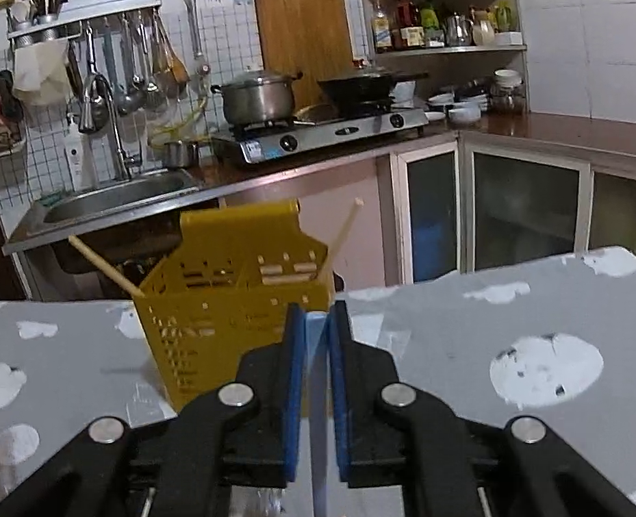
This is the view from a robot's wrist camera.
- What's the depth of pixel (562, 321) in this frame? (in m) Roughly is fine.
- 0.4 meters
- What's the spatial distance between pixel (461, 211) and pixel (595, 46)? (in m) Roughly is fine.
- 0.9 meters
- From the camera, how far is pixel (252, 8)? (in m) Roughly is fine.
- 1.5 meters
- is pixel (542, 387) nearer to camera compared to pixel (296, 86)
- yes
